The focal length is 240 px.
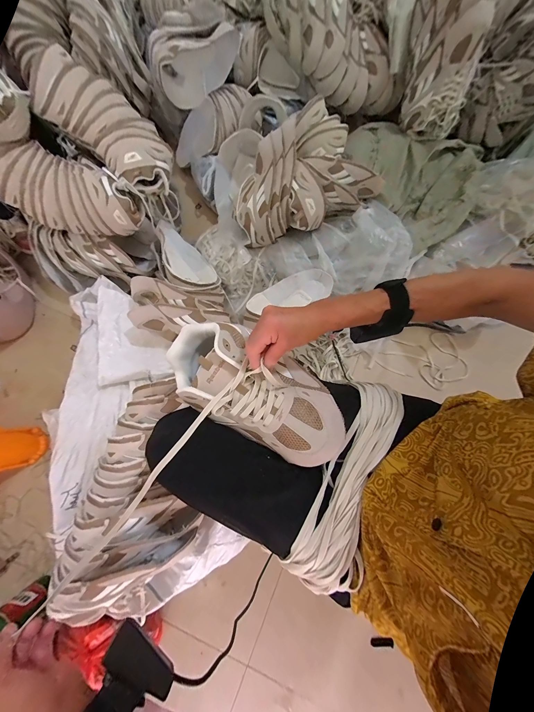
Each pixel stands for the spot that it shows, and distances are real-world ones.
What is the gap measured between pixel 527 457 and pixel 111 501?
0.585 meters

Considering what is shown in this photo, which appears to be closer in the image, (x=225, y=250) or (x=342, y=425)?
(x=342, y=425)

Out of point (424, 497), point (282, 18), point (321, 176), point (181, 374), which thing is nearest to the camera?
point (424, 497)

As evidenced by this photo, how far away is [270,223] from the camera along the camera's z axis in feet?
2.235

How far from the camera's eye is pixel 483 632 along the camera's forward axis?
0.161 meters

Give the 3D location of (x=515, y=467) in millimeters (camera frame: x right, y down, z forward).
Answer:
(211, 95, 206)

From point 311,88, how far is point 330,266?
65.3cm

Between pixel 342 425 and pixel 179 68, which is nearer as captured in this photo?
pixel 342 425

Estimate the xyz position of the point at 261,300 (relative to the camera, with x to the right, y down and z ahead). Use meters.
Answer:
(-0.017, -0.166, 0.725)

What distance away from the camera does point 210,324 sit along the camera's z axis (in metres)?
0.370

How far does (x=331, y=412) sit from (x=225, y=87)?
3.264 feet

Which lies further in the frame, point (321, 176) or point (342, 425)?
point (321, 176)

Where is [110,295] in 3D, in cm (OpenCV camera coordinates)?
(-43.2, -16.6, 66.7)

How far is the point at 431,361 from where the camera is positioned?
0.745 meters

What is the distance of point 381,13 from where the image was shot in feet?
2.307

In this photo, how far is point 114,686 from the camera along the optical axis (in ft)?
0.701

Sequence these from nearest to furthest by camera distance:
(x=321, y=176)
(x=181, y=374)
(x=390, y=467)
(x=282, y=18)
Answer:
(x=390, y=467) < (x=181, y=374) < (x=321, y=176) < (x=282, y=18)

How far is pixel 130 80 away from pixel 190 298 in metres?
0.739

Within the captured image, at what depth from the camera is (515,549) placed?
0.193m

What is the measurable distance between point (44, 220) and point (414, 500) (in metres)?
0.976

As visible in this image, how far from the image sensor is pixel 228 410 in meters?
0.320

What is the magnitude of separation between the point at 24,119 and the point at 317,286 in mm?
776

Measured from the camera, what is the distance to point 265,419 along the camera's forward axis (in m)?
0.326
